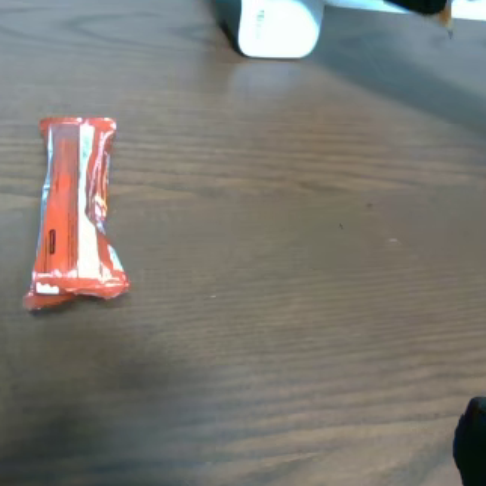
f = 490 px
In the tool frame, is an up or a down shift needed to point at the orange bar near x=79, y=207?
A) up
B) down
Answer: B
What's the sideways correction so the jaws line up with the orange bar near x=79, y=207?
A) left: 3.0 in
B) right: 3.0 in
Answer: A
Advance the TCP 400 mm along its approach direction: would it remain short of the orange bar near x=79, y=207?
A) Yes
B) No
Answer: B
